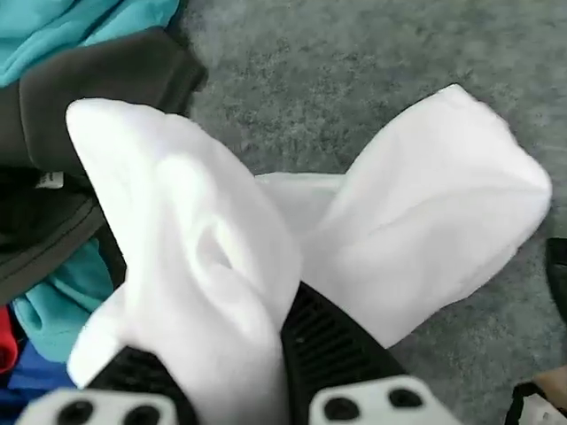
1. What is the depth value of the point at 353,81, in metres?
about 0.272 metres
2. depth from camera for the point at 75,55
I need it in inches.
about 8.8 inches
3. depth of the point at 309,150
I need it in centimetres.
about 27.3 centimetres
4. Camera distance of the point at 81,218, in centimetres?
about 24.0 centimetres
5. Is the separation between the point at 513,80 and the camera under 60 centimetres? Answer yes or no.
yes
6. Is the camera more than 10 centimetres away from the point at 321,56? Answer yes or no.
yes
